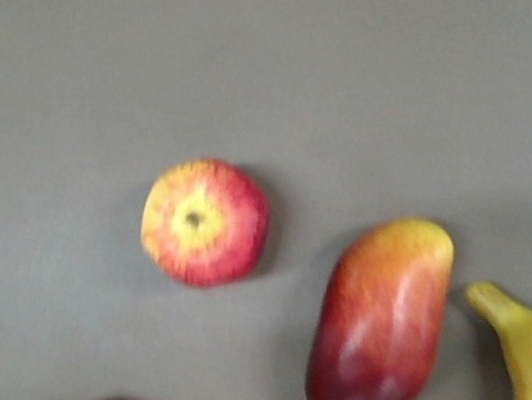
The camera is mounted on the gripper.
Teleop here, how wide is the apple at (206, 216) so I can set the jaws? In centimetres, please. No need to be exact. 6 centimetres
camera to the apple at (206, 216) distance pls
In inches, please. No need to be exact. 13 inches
